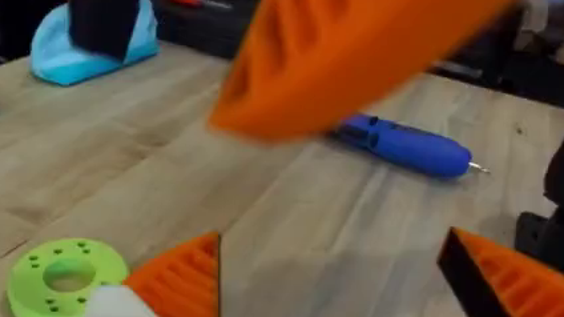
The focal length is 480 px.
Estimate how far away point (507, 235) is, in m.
0.49
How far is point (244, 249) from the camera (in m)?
0.43
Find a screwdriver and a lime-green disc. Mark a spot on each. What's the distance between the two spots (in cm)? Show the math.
Screwdriver: at (414, 148), depth ≈ 55.4 cm
Lime-green disc: at (60, 272), depth ≈ 38.0 cm
Offset across the image ≈ 37.1 cm
Depth offset = 55.4 - 38.0 = 17.4 cm
Distance = √(offset across the image² + depth offset²) = √(37.1² + 17.4²) = 41.0 cm
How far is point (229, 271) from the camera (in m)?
0.41
